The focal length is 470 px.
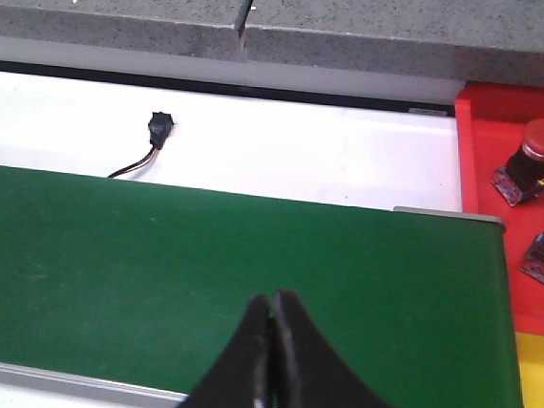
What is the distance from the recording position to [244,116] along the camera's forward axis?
0.501 m

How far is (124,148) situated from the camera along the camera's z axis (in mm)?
480

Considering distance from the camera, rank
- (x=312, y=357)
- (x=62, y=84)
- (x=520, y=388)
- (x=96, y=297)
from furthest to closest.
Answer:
(x=62, y=84)
(x=96, y=297)
(x=520, y=388)
(x=312, y=357)

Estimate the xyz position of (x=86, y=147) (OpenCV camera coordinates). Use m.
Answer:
(-0.190, -0.058, 0.482)

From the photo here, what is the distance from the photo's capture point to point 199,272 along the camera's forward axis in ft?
1.063

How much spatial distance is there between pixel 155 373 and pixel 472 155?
319 millimetres

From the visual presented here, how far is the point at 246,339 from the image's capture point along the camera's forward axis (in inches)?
3.48

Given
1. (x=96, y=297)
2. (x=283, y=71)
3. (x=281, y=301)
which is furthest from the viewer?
(x=283, y=71)

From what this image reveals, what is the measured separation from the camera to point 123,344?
29.8cm

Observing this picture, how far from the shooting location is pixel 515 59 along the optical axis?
411 millimetres

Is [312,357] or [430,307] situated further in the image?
[430,307]

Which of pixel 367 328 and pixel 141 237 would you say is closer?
pixel 367 328

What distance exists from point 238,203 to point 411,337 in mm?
152

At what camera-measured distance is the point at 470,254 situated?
0.326 metres

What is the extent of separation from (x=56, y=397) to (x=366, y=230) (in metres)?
0.256

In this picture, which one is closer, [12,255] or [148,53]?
[12,255]

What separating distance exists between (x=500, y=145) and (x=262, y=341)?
447mm

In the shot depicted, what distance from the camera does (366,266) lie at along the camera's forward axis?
32.3cm

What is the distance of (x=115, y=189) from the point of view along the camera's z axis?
364 millimetres

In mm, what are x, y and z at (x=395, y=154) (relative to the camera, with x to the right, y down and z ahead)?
(122, -49, 466)

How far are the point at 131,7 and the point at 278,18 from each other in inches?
5.64

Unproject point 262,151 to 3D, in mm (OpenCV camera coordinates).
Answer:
(-9, -53, 473)

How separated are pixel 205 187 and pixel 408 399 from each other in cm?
26.0
